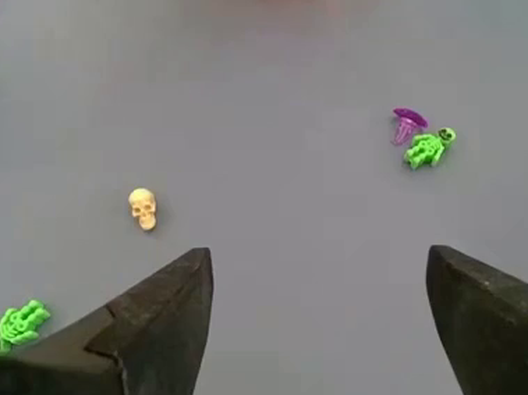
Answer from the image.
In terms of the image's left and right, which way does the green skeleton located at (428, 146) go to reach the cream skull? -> left
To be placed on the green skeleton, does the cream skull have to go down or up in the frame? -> up
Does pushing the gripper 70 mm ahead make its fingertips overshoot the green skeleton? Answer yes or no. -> no
